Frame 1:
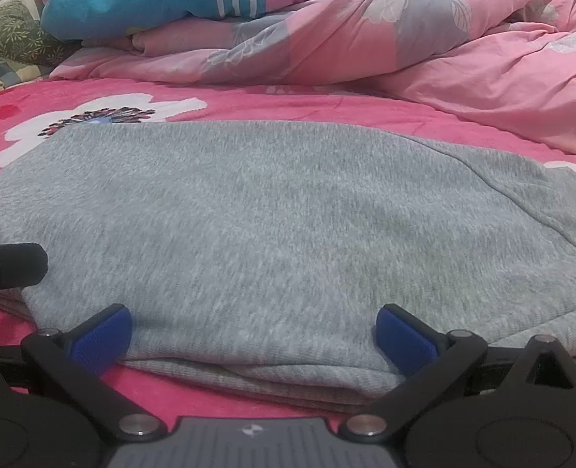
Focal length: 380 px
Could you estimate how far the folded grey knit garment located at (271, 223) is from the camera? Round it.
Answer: 21 cm
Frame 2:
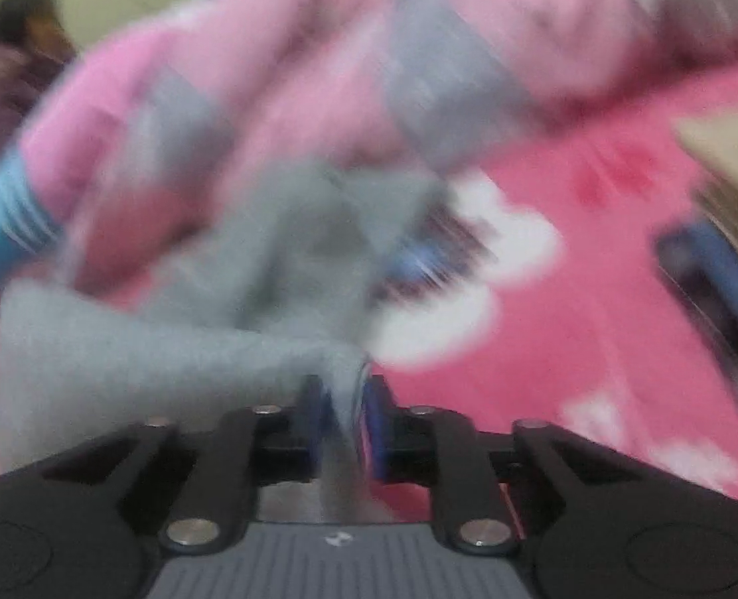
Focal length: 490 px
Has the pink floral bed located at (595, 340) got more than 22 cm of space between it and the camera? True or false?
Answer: True
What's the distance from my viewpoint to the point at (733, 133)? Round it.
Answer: 19 cm
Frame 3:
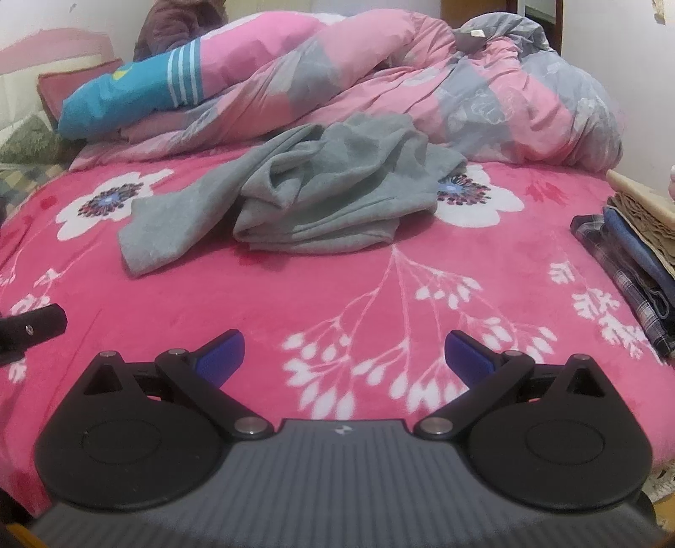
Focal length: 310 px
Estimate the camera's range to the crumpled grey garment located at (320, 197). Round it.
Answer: 32 cm
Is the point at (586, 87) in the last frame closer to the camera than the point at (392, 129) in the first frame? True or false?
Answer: False
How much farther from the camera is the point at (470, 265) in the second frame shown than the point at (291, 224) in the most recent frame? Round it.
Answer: 9 cm
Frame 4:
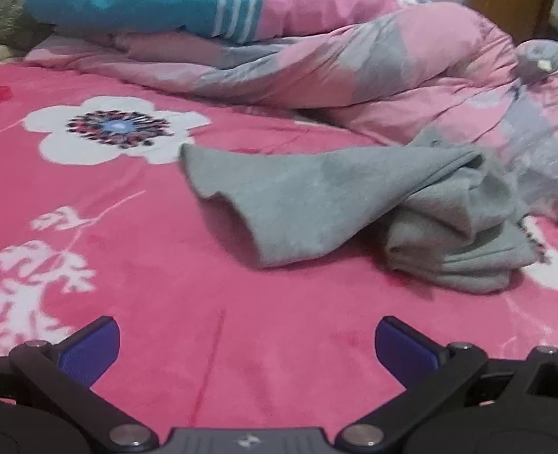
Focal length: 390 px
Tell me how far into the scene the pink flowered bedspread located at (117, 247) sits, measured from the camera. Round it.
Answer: 27 cm
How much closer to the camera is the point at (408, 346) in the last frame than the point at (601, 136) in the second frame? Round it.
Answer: 36 cm
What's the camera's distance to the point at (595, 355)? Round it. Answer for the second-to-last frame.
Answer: 19 cm
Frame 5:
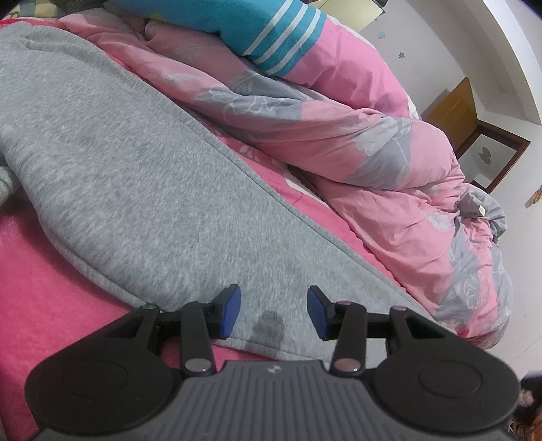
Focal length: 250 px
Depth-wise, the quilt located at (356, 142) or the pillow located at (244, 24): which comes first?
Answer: The pillow
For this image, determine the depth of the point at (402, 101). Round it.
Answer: 47 cm
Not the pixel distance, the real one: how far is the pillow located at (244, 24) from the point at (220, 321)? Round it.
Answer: 36 cm
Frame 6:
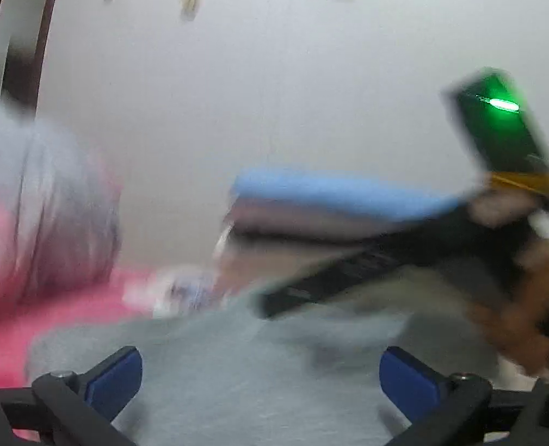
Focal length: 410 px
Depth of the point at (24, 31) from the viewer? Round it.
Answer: 206 cm
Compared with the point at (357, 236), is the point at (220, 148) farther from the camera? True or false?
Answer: True
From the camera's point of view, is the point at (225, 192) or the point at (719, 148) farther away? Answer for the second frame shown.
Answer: The point at (225, 192)
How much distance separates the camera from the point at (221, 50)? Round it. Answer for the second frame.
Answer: 63 cm
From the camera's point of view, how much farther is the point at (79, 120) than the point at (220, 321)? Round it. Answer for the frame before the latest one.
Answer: 3 cm
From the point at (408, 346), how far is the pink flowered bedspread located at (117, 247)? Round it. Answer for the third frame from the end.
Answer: 22 cm
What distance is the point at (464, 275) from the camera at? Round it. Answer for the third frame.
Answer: 29 cm
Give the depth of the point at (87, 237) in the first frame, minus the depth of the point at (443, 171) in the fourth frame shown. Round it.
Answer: -18 cm
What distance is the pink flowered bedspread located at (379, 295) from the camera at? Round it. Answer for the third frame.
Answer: 27 cm
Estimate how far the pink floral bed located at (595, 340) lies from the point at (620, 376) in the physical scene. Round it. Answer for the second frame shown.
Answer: 3 cm
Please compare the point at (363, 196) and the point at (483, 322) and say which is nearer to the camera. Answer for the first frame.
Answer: The point at (483, 322)
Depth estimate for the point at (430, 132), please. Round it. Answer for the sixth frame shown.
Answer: 127 cm
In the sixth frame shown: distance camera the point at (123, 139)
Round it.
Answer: 164 cm
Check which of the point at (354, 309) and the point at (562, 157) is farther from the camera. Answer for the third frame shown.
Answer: The point at (562, 157)
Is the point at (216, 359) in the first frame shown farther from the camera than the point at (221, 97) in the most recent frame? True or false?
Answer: False
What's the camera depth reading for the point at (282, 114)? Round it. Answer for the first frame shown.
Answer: 45 cm
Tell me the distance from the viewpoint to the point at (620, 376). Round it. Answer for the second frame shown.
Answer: 25 cm
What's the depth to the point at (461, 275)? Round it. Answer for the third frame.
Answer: 29 cm
